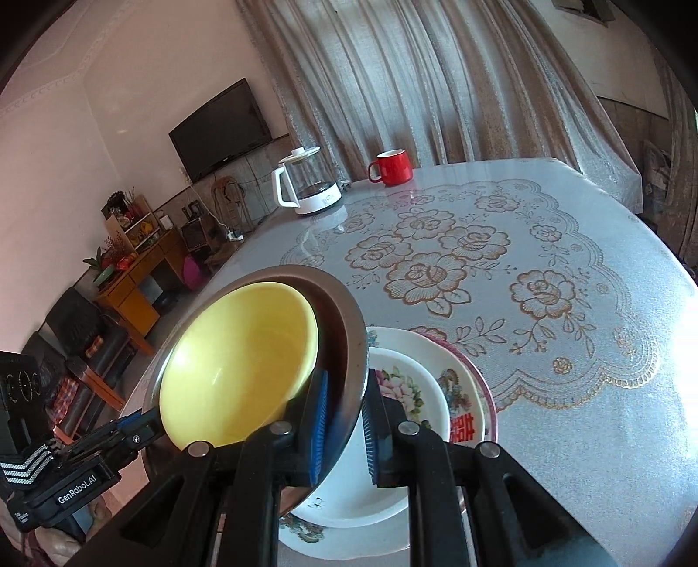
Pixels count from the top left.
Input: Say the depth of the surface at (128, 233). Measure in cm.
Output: 221.1
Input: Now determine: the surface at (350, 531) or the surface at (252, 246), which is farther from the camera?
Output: surface at (252, 246)
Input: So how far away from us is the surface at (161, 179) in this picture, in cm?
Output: 212.3
